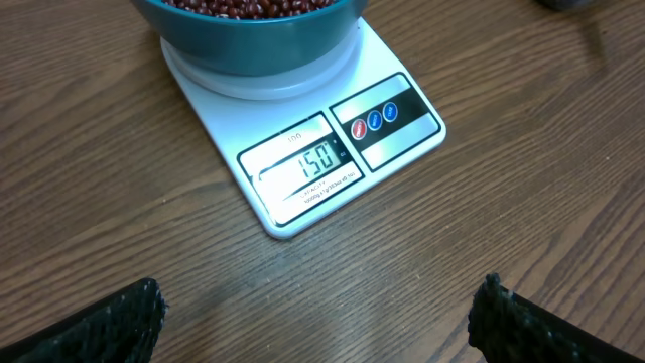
**Question:** In the wrist view, how should the gripper be shifted to sit in line with the white scale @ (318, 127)?
**Answer:** Approximately 0.3 centimetres left and 0.7 centimetres up.

**Question:** Is the blue bowl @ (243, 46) sitting left or right of the fingertips?
**Answer:** Left.

**Question:** What's the camera's distance to the white scale?
**Answer:** That's 22.6 centimetres.

